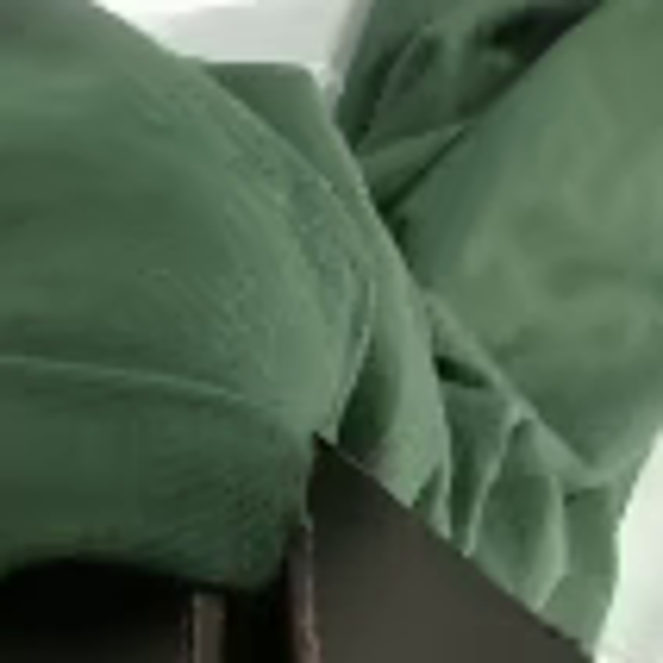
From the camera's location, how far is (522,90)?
0.362 metres

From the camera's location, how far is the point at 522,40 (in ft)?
1.193

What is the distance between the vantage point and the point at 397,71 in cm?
34.0

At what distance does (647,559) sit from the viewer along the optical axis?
51.5 centimetres

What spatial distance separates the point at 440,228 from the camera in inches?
13.49

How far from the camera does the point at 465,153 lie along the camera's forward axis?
35.0 centimetres

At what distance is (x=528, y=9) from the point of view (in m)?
0.361
